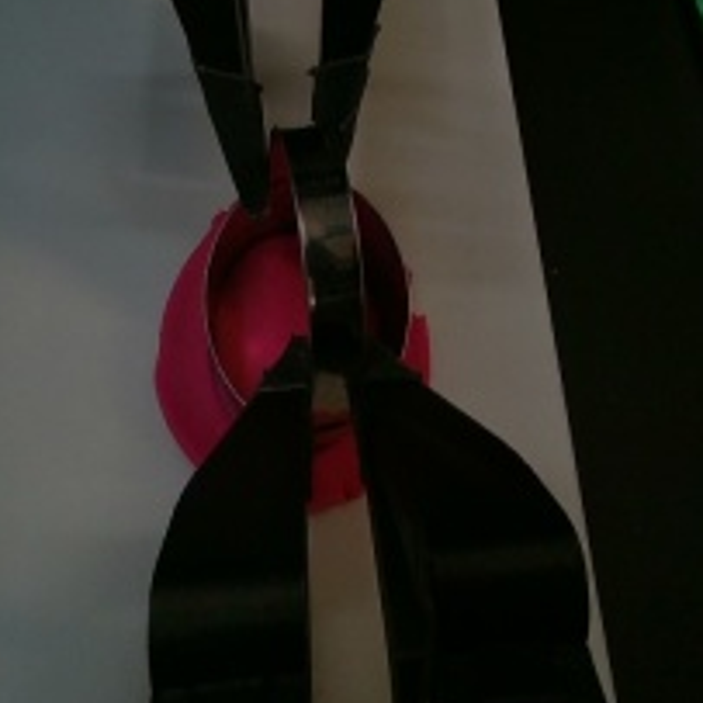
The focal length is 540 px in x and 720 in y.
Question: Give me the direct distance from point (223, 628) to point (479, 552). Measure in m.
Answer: 0.036 m

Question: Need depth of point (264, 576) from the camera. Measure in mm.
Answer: 74 mm

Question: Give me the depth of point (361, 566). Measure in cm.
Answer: 13.9 cm

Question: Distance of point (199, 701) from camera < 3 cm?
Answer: no

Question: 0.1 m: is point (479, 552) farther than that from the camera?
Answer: no

